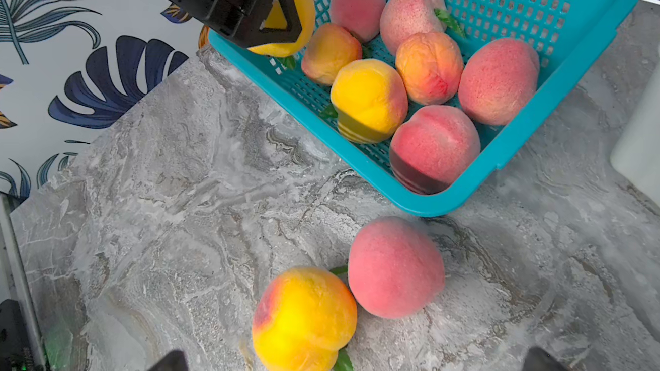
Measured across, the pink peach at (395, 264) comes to 3 inches.
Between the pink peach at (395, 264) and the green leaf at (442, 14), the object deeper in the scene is the green leaf.
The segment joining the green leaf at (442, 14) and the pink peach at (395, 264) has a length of 11 inches.
